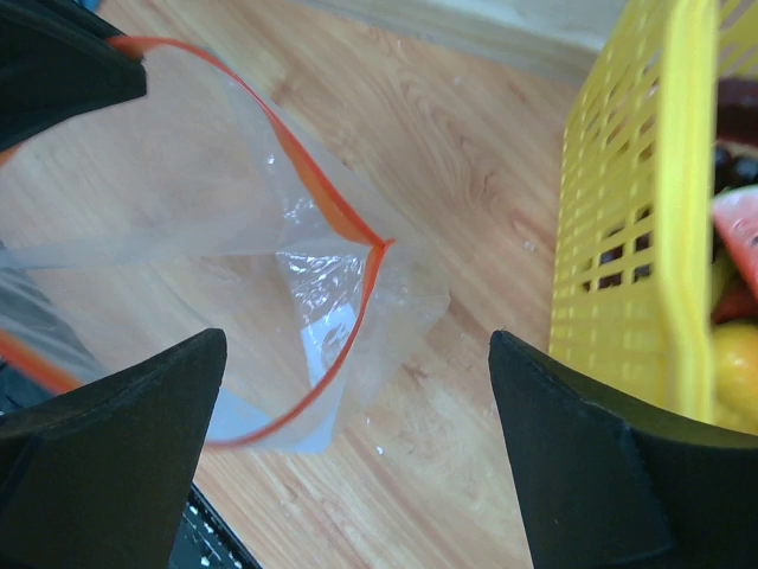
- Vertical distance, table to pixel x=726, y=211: 8.3 centimeters.
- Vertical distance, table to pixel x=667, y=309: 23.8 centimeters.
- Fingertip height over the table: 25.1 centimeters.
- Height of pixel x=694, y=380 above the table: 24.1 centimeters.
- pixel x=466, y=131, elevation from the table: 0.0 centimeters.
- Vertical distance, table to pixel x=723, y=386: 3.8 centimeters.
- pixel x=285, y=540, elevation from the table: 0.0 centimeters.
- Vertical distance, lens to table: 40.1 centimeters.
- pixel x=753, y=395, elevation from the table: 4.8 centimeters.
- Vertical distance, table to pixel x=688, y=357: 24.1 centimeters.
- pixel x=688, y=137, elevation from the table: 24.0 centimeters.
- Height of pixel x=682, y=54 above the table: 24.0 centimeters.
